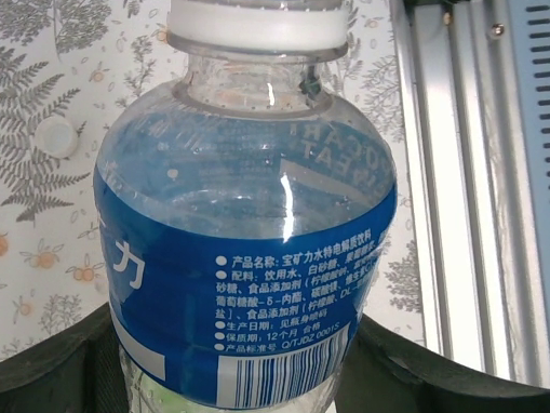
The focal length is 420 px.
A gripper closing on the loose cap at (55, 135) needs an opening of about 0.04 meters.
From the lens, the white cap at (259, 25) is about 0.06 meters away.
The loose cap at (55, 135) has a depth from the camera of 0.34 meters.
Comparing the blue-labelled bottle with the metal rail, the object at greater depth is the metal rail.
